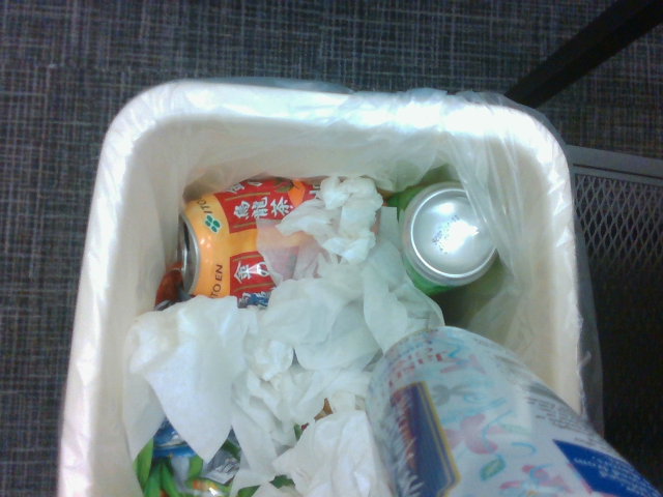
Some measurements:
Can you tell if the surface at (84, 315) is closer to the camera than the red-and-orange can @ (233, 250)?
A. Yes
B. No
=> A
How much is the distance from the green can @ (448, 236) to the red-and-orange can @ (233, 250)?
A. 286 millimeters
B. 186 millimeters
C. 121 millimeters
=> C
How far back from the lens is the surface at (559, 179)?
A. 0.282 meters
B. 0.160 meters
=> A
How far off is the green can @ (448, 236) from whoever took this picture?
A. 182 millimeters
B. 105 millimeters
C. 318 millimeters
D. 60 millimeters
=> C
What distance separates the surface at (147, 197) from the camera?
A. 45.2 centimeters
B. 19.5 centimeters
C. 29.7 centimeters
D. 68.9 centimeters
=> C
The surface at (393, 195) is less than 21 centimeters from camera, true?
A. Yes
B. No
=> B
